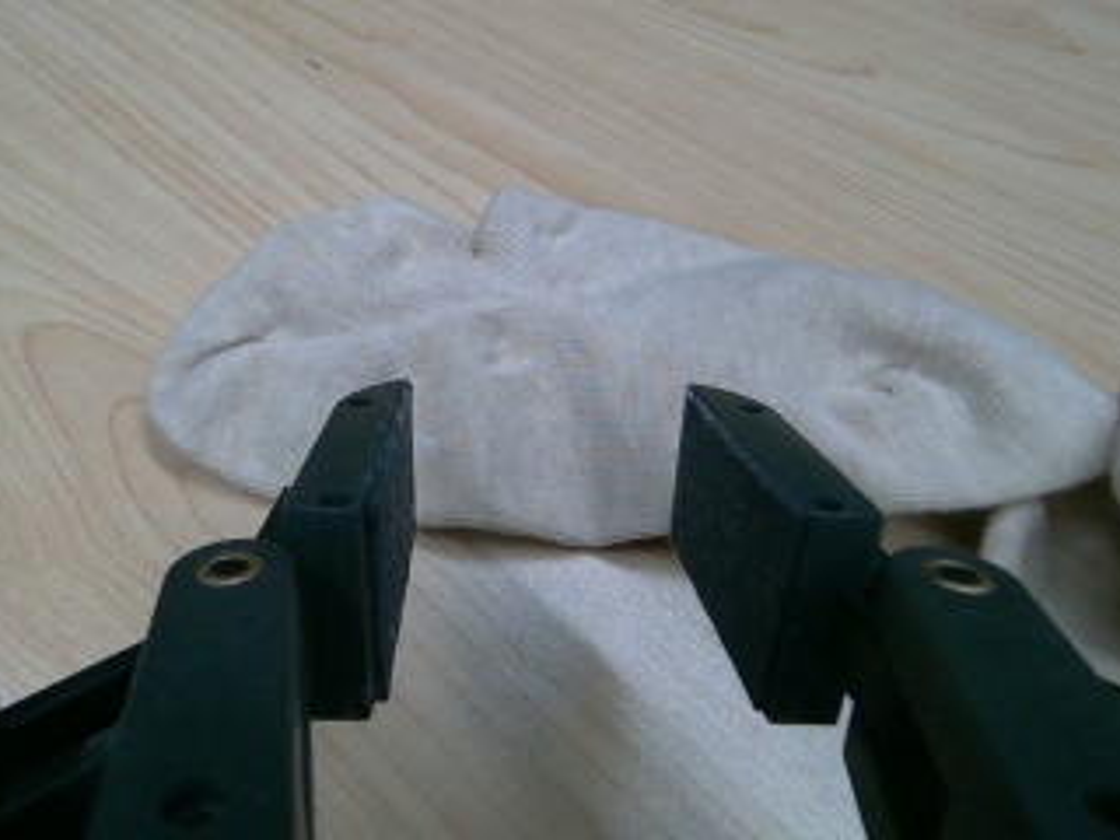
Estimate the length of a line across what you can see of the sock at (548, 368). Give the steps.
True size ≈ 17.6 cm
Edges: (187, 317), (1106, 448)
Size in pixels = √((1106 − 187)² + (448 − 317)²) = 928 px
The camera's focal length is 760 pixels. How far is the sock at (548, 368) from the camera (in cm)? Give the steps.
Distance = focal length × true size / size in pixels = 760 × 17.6 / 928 = 14.4 cm
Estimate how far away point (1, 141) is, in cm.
19.4
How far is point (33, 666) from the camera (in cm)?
12.0
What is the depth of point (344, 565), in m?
0.073
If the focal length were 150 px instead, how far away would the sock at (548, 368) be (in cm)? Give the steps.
Distance = focal length × true size / size in pixels = 150 × 17.6 / 928 = 2.8 cm
